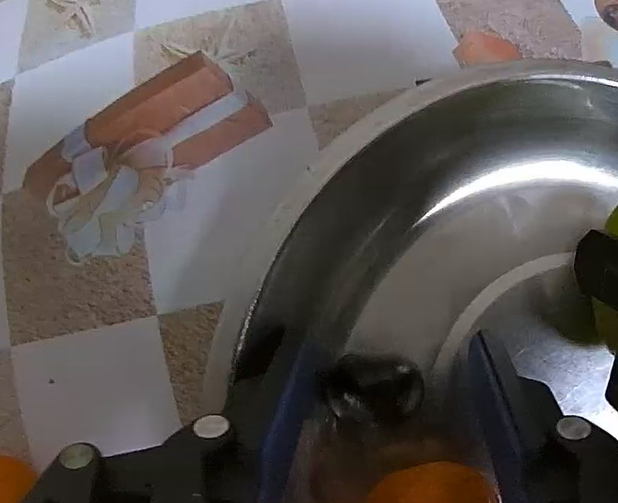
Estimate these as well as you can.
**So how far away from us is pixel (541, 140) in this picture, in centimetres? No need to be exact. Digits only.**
15

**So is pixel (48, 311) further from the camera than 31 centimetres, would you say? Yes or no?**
No.

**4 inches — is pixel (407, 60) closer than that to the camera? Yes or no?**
No.

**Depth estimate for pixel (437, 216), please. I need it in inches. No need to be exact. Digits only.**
6

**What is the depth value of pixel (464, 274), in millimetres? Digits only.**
146

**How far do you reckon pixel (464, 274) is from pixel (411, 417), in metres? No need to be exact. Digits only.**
0.05

